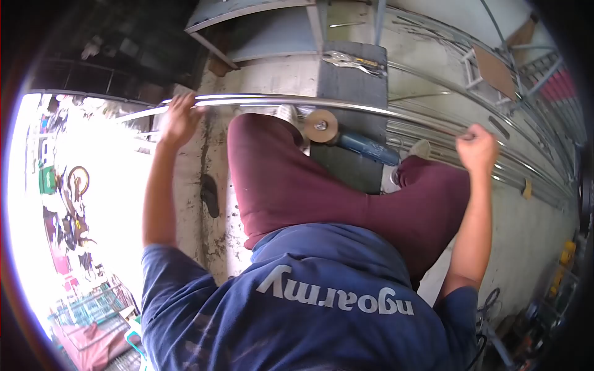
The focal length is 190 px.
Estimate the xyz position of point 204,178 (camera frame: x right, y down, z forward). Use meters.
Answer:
(-0.656, -0.076, 1.173)

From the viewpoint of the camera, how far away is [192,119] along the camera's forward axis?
1.240 ft

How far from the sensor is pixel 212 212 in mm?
1198

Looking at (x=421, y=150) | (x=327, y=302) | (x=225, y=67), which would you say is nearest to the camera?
(x=327, y=302)

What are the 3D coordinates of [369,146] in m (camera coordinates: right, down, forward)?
(0.199, -0.127, 0.525)

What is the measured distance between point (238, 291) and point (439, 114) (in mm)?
1153

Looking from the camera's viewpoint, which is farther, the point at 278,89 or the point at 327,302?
the point at 278,89

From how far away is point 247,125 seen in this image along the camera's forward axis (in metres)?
0.467

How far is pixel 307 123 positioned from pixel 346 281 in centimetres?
41.9

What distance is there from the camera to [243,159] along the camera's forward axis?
460 mm

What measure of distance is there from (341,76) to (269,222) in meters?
0.534

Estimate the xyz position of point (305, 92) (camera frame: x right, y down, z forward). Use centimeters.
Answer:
(2.3, -55.7, 98.9)

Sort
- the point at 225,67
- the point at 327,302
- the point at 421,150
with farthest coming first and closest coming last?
the point at 225,67, the point at 421,150, the point at 327,302

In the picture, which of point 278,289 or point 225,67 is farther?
point 225,67

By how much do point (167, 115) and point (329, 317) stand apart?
0.538 metres

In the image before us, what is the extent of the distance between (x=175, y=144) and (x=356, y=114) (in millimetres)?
545

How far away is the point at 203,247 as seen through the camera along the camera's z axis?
4.034 ft

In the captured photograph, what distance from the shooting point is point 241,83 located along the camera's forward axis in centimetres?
106.1

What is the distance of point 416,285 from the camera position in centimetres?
40.9

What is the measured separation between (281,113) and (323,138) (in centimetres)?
55.5

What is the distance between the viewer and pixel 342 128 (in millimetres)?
601

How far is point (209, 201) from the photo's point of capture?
3.860 ft

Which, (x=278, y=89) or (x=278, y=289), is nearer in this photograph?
(x=278, y=289)
